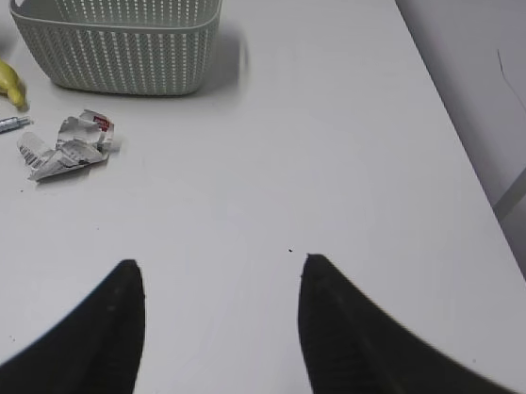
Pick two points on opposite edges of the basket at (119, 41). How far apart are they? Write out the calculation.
Physical span ~ 18.6 cm
Edges: (25, 41), (214, 41)
Span in pixels = 214 - 25 = 189 px
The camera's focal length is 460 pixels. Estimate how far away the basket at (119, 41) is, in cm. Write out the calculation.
Distance = focal length * physical span / span in pixels = 460 * 18.6 / 189 = 45.3 cm
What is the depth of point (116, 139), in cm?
46.3
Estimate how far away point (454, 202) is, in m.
0.42
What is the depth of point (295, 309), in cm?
35.5
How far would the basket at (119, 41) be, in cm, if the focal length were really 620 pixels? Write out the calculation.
Distance = focal length * physical span / span in pixels = 620 * 18.6 / 189 = 61.0 cm
